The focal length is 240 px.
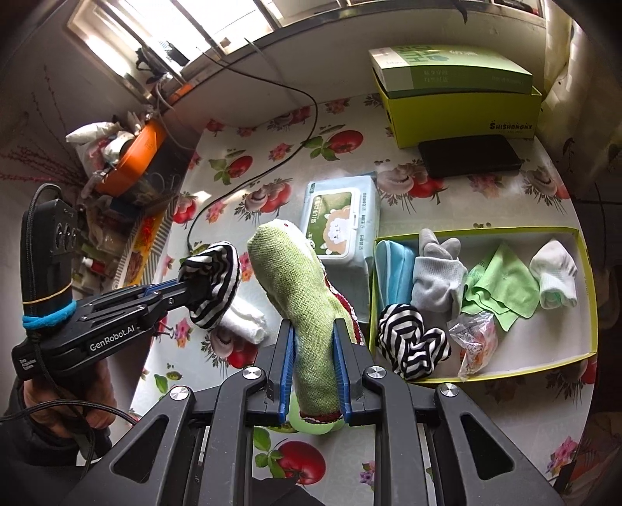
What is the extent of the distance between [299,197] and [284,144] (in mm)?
171

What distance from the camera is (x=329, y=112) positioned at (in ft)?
1.489

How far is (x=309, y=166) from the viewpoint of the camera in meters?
0.405

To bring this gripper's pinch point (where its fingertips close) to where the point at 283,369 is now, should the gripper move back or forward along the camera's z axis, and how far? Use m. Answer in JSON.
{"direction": "back", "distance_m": 0.045}

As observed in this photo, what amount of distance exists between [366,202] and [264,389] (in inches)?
8.94

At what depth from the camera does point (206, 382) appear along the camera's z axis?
32.7cm

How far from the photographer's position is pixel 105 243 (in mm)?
566

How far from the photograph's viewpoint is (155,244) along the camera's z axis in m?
0.510

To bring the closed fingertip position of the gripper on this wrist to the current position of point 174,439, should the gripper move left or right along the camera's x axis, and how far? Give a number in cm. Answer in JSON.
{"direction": "left", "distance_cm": 3.9}

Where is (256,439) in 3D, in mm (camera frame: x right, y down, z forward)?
(-74, 240, 259)

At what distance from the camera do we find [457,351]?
0.658 feet

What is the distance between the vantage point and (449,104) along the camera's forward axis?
24.1 centimetres

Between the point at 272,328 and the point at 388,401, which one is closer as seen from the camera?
the point at 388,401

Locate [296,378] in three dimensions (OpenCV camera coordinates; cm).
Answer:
(-0.7, 5.6, 10.8)

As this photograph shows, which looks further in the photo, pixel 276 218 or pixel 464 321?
pixel 276 218

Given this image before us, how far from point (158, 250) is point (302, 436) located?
530mm

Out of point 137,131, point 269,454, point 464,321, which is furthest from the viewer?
point 137,131

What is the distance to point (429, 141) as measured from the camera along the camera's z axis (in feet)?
1.021

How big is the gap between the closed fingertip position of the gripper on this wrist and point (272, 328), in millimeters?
198

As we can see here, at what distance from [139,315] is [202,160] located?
50.9 cm

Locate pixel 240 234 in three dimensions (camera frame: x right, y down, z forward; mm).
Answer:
(-124, -53, 410)

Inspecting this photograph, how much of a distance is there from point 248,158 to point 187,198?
0.171 meters

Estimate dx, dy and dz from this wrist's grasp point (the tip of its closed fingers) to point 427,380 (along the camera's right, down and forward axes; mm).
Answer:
(109, 72, 56)

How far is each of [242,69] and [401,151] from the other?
1.274 feet

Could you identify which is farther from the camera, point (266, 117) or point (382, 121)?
point (266, 117)

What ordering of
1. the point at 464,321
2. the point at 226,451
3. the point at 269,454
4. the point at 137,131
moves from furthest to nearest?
the point at 137,131 > the point at 269,454 > the point at 464,321 > the point at 226,451

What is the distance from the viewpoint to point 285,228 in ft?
0.427
